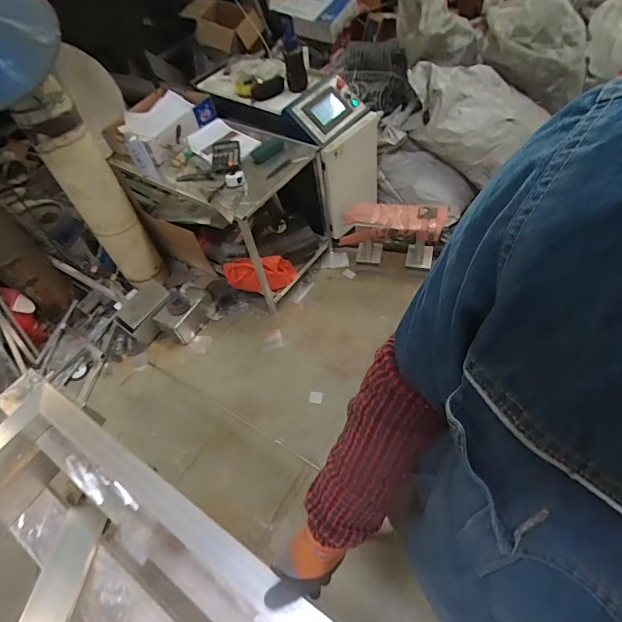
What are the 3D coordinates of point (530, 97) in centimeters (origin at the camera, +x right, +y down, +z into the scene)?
(99.5, -97.1, 188.5)

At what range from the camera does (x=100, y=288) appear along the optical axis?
197.7 centimetres

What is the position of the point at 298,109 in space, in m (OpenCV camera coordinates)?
(-0.050, -0.831, 1.713)

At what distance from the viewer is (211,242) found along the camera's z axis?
6.506ft

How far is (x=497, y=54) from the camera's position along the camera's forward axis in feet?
6.466

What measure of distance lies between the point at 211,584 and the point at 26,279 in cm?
172.7

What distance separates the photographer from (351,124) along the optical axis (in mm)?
1807

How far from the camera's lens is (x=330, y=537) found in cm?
51.9

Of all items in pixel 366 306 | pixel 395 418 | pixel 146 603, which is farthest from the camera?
pixel 366 306

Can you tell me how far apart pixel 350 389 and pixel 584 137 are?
1.564 metres

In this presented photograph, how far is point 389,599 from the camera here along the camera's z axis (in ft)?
4.237

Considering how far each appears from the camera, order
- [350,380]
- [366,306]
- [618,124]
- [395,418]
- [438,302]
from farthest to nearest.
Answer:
[366,306] → [350,380] → [395,418] → [438,302] → [618,124]

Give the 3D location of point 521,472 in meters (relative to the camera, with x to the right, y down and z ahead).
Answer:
(0.114, 0.087, 0.225)

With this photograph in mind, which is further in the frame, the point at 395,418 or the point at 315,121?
the point at 315,121

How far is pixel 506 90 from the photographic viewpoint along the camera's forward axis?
1.854 meters

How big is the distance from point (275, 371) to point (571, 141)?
1.604 meters

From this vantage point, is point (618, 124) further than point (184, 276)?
No

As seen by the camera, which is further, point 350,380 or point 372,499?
point 350,380

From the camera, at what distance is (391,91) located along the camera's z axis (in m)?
2.338

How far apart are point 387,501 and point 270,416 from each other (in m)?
1.179

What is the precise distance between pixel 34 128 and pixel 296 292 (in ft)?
3.874

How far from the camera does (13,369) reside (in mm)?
1842

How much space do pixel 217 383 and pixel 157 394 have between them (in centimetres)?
25.7
